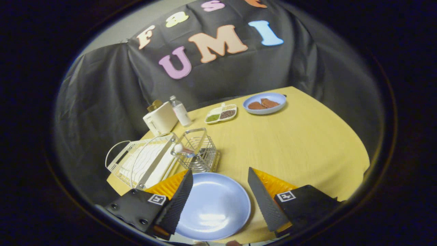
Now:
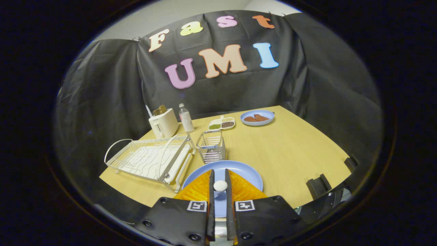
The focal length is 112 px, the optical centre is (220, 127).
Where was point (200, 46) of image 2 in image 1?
[189, 33]
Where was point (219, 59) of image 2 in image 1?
[213, 42]
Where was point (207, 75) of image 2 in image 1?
[203, 60]
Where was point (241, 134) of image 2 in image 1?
[243, 126]
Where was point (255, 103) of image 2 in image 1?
[263, 84]
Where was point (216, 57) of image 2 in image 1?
[208, 40]
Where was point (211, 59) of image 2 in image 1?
[203, 43]
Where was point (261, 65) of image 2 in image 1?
[263, 42]
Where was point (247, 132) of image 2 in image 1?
[250, 123]
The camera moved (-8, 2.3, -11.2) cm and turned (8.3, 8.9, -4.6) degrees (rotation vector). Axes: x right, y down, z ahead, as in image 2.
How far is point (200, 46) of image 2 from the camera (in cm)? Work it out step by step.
In image 1: (189, 33)
Lens distortion: too large to triangulate
Depth by eye ≈ 69.1 cm
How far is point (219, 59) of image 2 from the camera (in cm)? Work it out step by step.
In image 1: (213, 42)
Lens distortion: too large to triangulate
Depth by eye ≈ 73.8 cm
